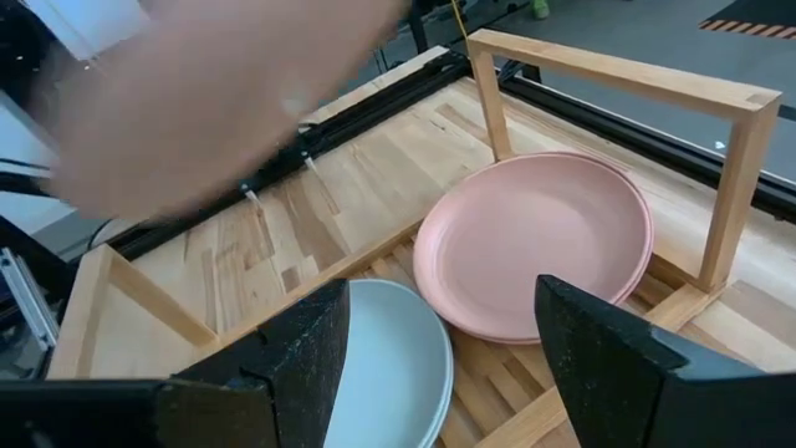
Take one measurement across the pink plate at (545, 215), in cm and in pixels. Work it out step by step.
True size ≈ 18.8 cm
Opposite edges: (424, 296), (640, 193)
Size in the image = √((640 − 424)² + (296 − 193)²) = 239 px
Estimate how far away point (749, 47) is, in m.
1.99
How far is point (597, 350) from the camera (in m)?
0.08
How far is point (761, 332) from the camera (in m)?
0.27
